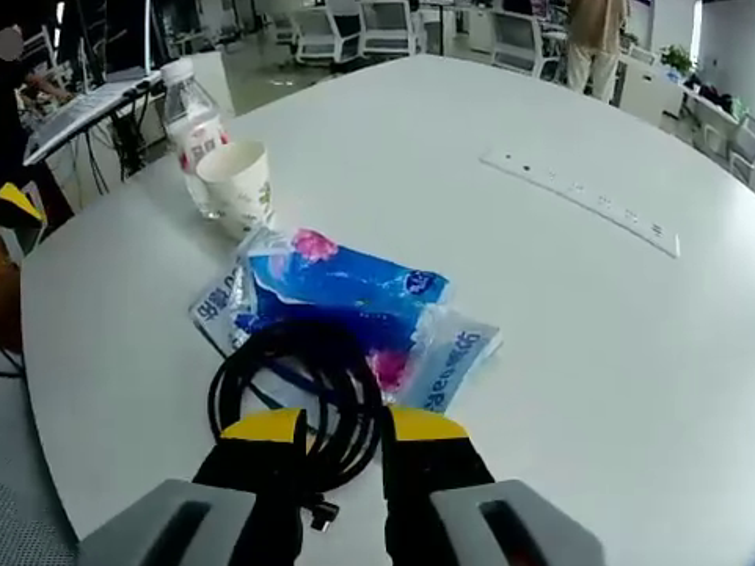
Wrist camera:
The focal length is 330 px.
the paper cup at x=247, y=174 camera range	26.1 centimeters
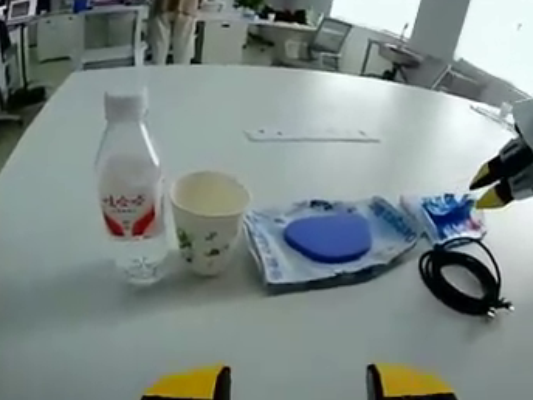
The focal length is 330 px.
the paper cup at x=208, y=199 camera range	30.6 centimeters
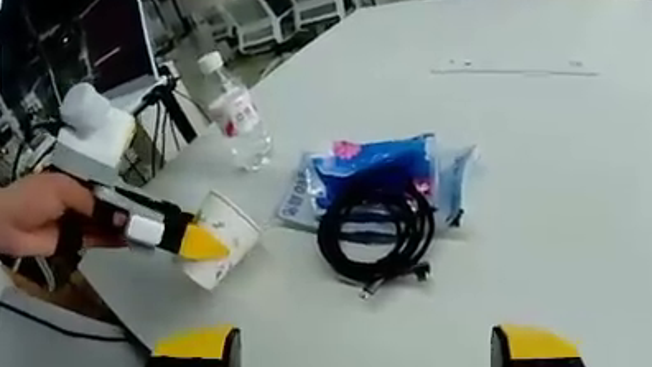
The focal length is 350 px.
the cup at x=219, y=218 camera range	30.5 centimeters
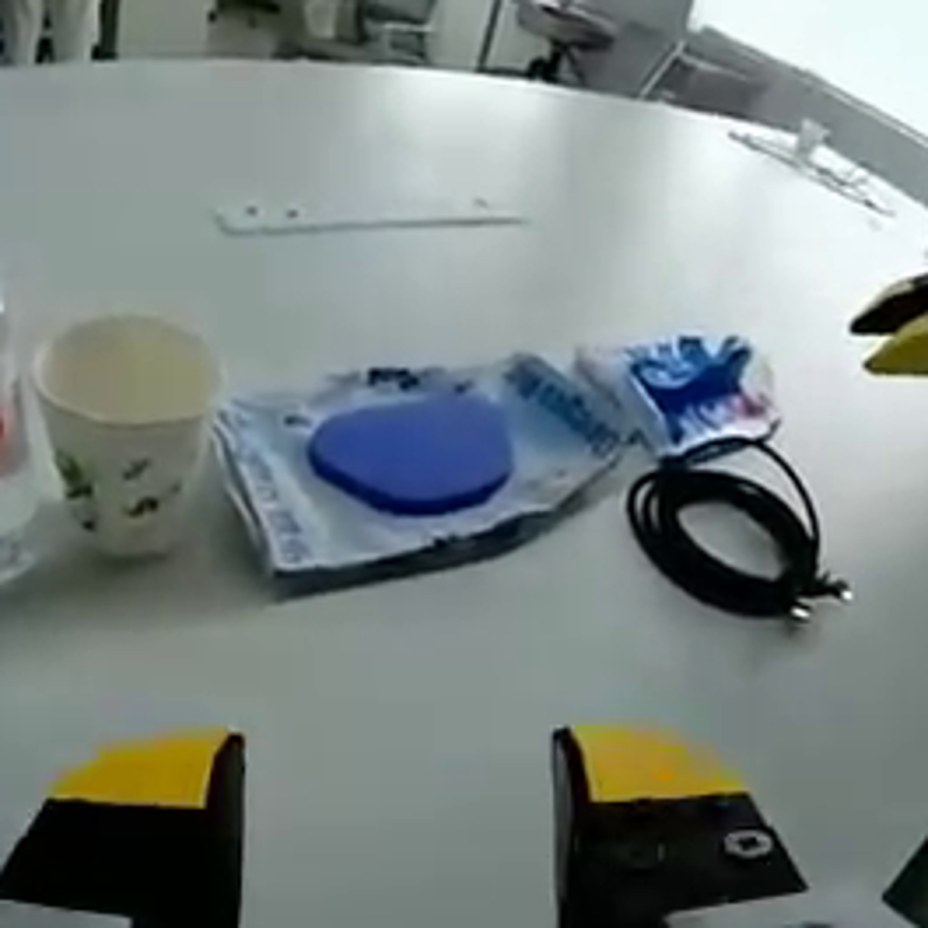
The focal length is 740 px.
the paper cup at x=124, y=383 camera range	28.8 centimeters
